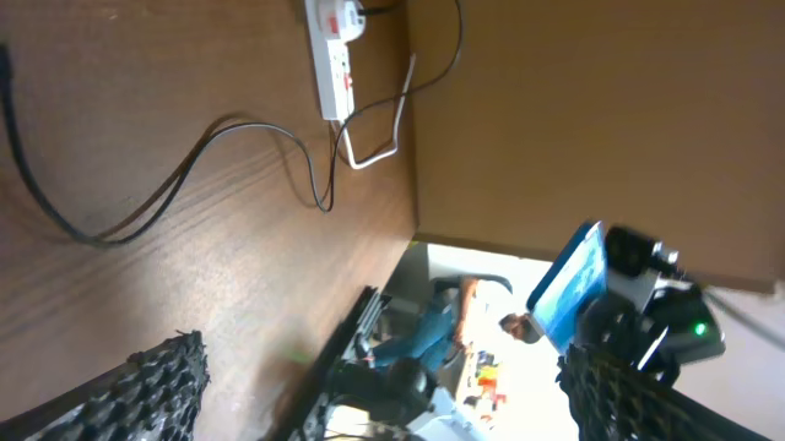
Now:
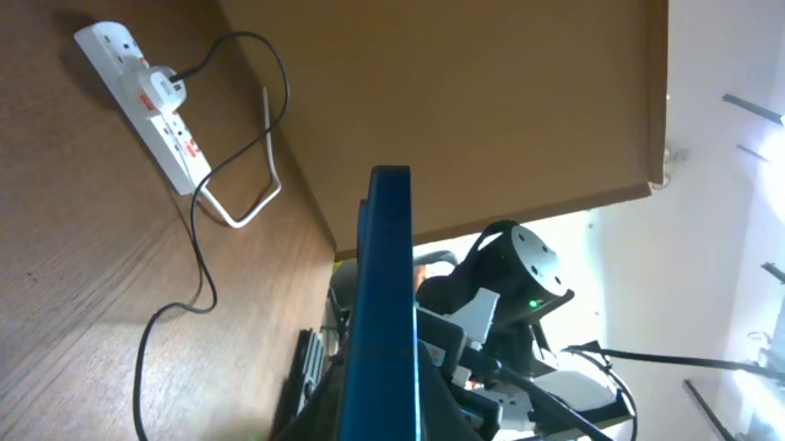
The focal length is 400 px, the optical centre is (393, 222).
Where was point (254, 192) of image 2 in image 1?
[374, 145]
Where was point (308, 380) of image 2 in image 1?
[360, 331]
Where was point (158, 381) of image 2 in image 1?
[257, 268]
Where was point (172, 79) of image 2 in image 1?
[359, 12]
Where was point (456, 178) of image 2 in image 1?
[562, 203]
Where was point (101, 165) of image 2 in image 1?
[279, 66]
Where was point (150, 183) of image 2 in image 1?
[306, 98]
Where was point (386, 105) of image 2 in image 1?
[522, 109]
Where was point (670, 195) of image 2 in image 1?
[776, 314]
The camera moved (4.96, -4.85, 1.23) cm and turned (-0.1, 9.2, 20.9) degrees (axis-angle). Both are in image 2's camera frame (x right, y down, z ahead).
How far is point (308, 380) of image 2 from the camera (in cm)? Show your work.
In image 1: (360, 331)
Lens distortion: small
With the camera's turn undone = (360, 331) rotated by (0.1, -9.2, -20.9) degrees = (338, 349)
Disparity in y = 349 - 380 = -31 px
Pixels from centre = 349 - 222 = 127 px
Depth = (focal length * move down - pixels from centre * move ahead) / disparity = (400 * (-4.85) - 127 * 1.23) / (-31) = (-1940 - 156.21) / (-31) = -2096.21 / (-31) = 67.6 cm
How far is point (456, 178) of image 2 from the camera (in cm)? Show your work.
In image 1: (562, 203)
Lens distortion: small
With the camera's turn undone = (562, 203) rotated by (0.1, -9.2, -20.9) degrees = (475, 158)
Disparity in y = 158 - 178 = -20 px
Pixels from centre = 158 - 222 = -64 px
Depth = (focal length * move down - pixels from centre * move ahead) / disparity = (400 * (-4.85) - (-64) * 1.23) / (-20) = (-1940 - (-78.72)) / (-20) = -1861.28 / (-20) = 93.1 cm
